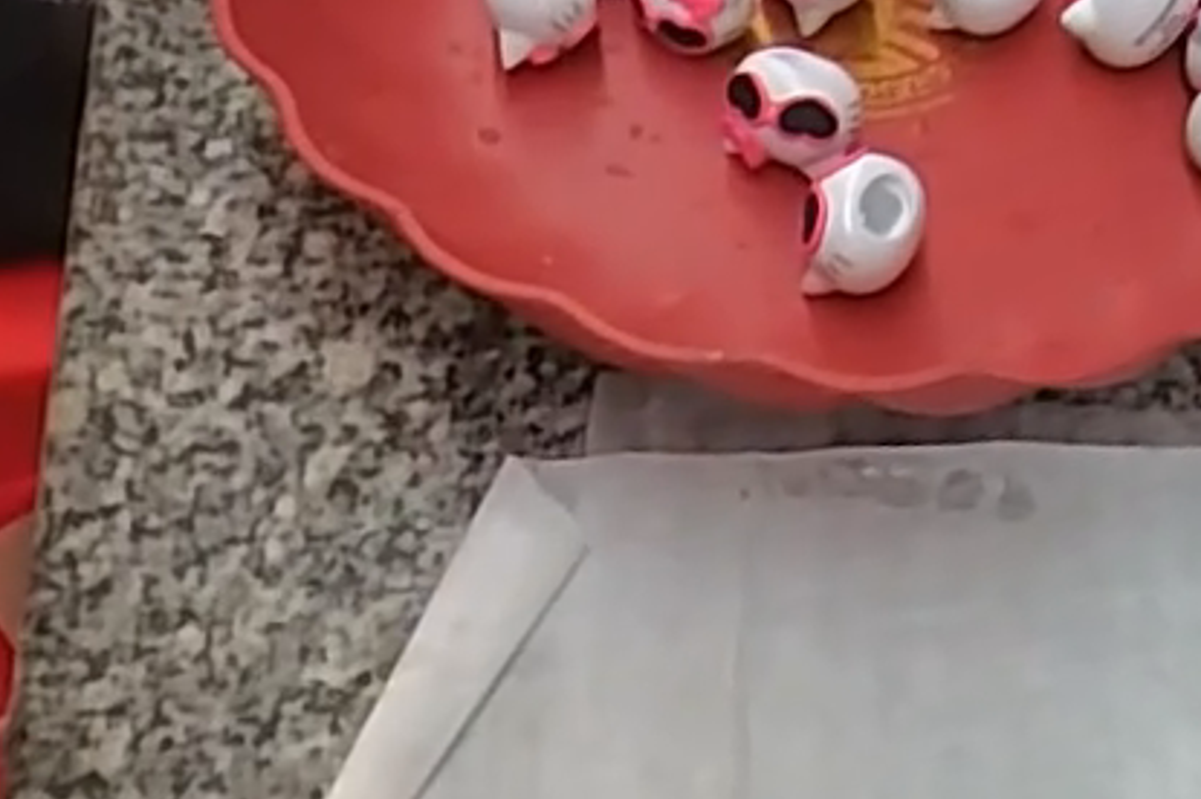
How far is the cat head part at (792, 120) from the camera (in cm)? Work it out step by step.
Endpoints: (723, 111), (862, 111)
True span ≈ 2.6 cm
Apparent span = 862 - 723 = 139 px
Focal length ≈ 1640 px
Distance from the camera = focal length * true span / apparent span = 1640 * 2.6 / 139 = 30.7 cm
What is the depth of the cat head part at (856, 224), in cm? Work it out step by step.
Endpoints: (863, 151), (863, 298)
True span ≈ 2.7 cm
Apparent span = 298 - 151 = 147 px
Distance from the camera = focal length * true span / apparent span = 1640 * 2.7 / 147 = 30.1 cm
